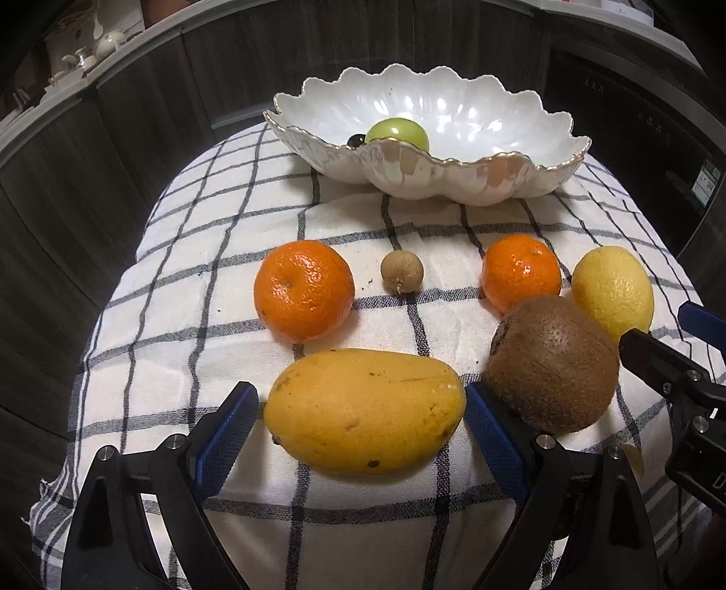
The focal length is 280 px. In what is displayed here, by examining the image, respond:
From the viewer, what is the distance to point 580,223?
17.8cm

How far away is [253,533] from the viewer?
0.084m

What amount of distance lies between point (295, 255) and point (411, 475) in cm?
10.6

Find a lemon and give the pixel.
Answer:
(612, 291)

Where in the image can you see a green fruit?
(397, 133)

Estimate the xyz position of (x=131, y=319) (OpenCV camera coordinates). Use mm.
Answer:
(-166, 9, 153)

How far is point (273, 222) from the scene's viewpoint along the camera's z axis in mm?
192

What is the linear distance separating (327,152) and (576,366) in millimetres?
161

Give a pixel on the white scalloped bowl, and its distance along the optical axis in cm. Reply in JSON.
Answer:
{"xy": [481, 177], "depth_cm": 12.8}

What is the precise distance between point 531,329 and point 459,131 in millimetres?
281

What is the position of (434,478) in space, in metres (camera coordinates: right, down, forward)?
(0.031, 0.070, 0.097)

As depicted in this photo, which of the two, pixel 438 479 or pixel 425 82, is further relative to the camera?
pixel 425 82

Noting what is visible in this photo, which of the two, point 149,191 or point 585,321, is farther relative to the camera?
point 149,191

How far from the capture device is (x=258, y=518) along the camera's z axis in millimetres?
89

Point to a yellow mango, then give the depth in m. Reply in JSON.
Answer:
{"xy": [365, 411], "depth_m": 0.083}

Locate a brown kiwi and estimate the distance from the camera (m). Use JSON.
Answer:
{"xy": [553, 363], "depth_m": 0.075}

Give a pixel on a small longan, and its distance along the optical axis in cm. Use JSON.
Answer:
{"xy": [401, 278], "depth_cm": 13.9}

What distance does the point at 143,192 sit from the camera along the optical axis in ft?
2.384

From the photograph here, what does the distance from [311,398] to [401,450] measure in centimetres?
3.4

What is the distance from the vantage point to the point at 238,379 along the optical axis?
127 millimetres

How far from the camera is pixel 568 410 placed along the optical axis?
72 millimetres

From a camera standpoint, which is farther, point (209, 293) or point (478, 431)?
point (209, 293)

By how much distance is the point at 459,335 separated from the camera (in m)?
0.134
